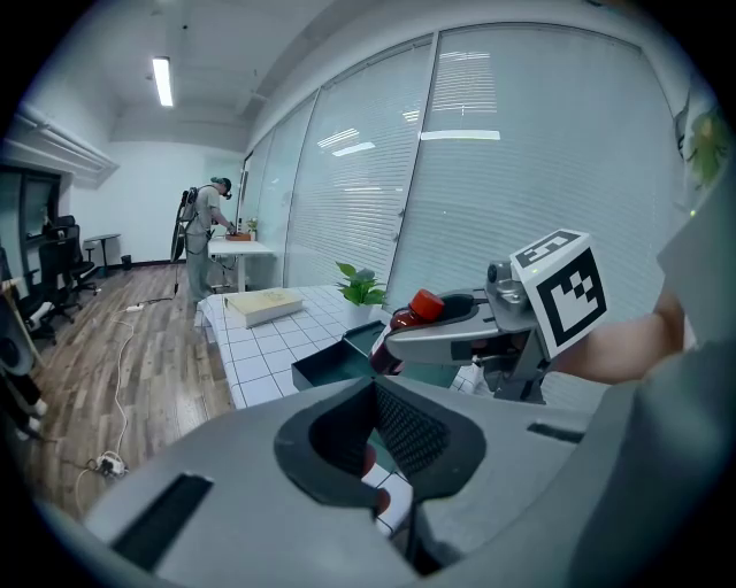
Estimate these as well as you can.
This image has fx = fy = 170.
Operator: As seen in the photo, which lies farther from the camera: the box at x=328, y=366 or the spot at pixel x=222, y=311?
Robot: the spot at pixel x=222, y=311
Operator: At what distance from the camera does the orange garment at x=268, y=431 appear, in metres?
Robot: not visible
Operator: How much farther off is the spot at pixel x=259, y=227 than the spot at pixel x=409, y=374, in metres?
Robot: ~1.587 m
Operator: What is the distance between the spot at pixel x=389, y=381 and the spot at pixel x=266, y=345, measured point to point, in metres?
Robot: ~0.404 m
